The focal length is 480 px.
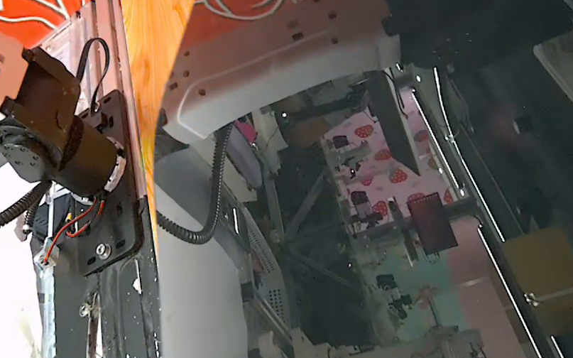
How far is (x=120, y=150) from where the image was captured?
1.533 ft

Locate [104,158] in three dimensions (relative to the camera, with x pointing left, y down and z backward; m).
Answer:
(0.178, -0.019, -0.438)

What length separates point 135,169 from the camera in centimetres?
46.2

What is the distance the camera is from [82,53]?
0.560m

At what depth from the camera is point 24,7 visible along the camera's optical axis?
624 millimetres

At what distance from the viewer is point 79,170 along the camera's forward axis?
418 millimetres

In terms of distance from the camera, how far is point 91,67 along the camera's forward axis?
571 mm

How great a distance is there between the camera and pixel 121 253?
0.417 metres

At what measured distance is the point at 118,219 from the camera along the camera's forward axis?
0.436 metres

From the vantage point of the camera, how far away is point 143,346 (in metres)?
0.376

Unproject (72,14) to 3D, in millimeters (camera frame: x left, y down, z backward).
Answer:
(319, -230, -656)
